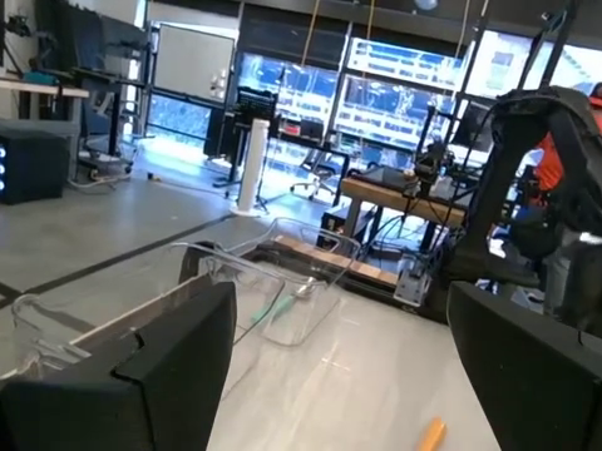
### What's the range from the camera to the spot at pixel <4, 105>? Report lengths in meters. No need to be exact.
3.28 meters

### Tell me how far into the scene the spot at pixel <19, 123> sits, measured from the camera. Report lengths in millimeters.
3040 millimeters

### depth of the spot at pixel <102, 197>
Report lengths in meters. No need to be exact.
3.38 meters

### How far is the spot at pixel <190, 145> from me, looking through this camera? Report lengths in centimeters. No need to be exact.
469 centimeters

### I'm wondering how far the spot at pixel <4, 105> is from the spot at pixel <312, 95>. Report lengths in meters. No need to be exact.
2.76 meters

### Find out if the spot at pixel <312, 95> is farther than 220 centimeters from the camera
Yes

